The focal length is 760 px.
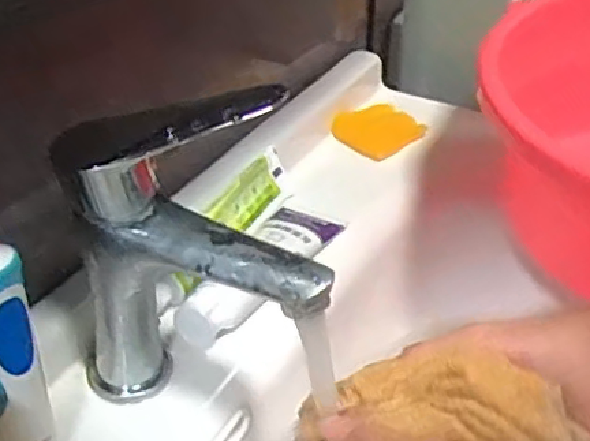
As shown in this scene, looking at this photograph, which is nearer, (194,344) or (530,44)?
(194,344)

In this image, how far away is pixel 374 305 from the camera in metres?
0.60

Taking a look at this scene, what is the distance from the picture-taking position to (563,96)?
0.60m

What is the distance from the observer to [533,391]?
0.39 metres

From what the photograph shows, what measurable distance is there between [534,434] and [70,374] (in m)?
0.26

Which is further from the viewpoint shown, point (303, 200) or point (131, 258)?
point (303, 200)

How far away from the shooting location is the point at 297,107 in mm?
648

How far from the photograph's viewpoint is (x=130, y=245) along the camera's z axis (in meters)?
0.37

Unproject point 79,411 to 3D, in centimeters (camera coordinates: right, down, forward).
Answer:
(-12.2, 10.9, 42.8)

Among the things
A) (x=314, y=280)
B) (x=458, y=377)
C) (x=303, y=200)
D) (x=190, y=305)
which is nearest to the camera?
(x=314, y=280)

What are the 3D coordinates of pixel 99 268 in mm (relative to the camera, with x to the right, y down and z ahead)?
(-100, 24, 385)

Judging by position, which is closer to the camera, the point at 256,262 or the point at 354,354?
the point at 256,262

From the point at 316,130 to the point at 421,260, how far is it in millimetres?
149

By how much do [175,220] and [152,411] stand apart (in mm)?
136

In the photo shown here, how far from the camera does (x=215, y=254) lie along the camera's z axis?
35.8 cm

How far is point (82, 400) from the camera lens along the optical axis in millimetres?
432

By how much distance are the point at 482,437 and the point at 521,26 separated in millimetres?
315

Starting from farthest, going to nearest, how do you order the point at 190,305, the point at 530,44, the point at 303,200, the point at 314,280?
the point at 303,200
the point at 530,44
the point at 190,305
the point at 314,280

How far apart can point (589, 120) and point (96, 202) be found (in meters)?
0.42

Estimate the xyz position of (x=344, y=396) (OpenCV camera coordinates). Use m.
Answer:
(0.026, 0.093, 0.403)

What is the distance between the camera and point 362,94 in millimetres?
718

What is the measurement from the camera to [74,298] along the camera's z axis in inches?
17.64

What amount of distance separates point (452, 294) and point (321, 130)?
181 mm
